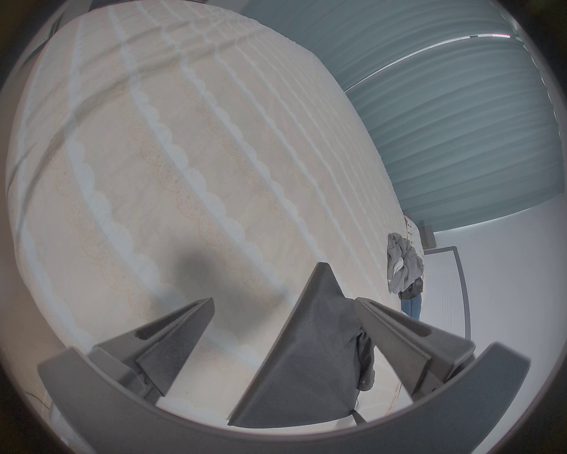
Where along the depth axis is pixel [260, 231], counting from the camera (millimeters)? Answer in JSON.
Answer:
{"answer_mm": 158}
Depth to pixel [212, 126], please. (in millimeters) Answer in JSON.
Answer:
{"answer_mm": 141}
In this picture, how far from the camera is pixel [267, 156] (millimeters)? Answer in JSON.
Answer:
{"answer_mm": 185}
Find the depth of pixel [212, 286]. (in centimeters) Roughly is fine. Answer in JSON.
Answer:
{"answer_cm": 11}
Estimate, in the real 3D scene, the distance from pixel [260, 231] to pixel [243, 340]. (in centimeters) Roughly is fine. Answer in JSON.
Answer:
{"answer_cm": 11}
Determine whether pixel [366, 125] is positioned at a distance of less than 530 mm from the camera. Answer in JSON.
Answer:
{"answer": false}
